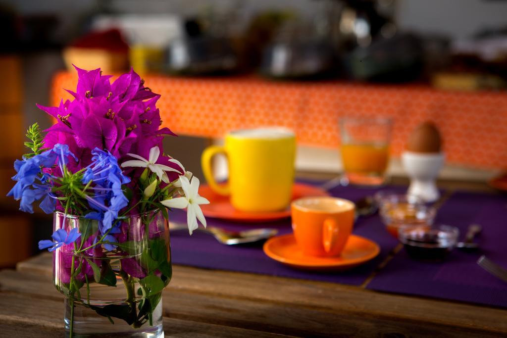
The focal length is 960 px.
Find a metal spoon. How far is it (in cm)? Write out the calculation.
Pixel: (231, 235)
Endpoints: (169, 227), (274, 235)
Span in the image = sqrt((274 - 169)^2 + (235 - 227)^2) = 105 px
Actual span ≈ 12.0 cm
Distance from the camera = focal length * actual span / span in the image = 960 * 12.0 / 105 = 109.7 cm
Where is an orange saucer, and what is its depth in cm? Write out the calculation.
Pixel: (237, 215)
Endpoints: (201, 209), (329, 195)
Span in the image = sqrt((329 - 201)^2 + (209 - 195)^2) = 129 px
Actual span ≈ 16.1 cm
Distance from the camera = focal length * actual span / span in the image = 960 * 16.1 / 129 = 119.8 cm
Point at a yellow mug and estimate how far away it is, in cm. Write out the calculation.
Pixel: (255, 168)
Endpoints: (207, 179), (294, 159)
Span in the image = sqrt((294 - 207)^2 + (179 - 159)^2) = 89 px
Actual span ≈ 11.0 cm
Distance from the camera = focal length * actual span / span in the image = 960 * 11.0 / 89 = 118.7 cm
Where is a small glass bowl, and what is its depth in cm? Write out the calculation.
Pixel: (429, 241)
Endpoints: (400, 241), (457, 240)
Span in the image = sqrt((457 - 400)^2 + (241 - 240)^2) = 57 px
Actual span ≈ 6.2 cm
Distance from the camera = focal length * actual span / span in the image = 960 * 6.2 / 57 = 104.4 cm
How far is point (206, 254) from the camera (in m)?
1.05
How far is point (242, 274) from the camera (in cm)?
100.0
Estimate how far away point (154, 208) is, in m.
0.81
